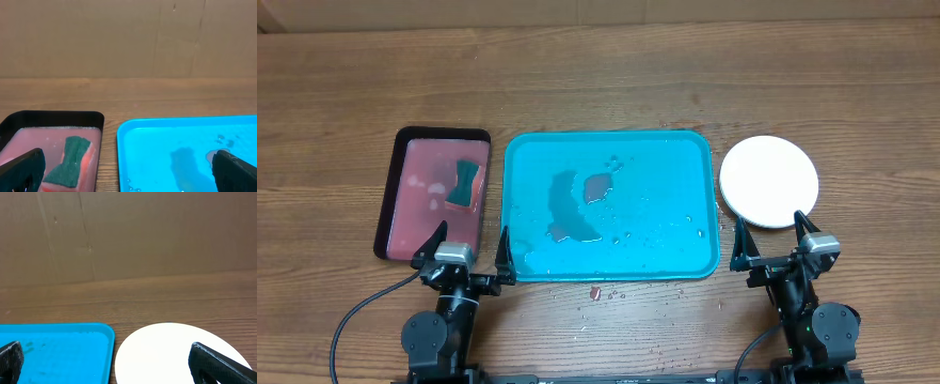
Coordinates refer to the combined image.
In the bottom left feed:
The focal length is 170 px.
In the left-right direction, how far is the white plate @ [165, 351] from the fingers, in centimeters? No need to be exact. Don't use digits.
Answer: Right: ten centimetres.
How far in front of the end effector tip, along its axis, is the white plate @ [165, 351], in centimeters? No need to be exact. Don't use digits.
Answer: Sixteen centimetres.
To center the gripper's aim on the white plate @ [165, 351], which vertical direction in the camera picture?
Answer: Down.
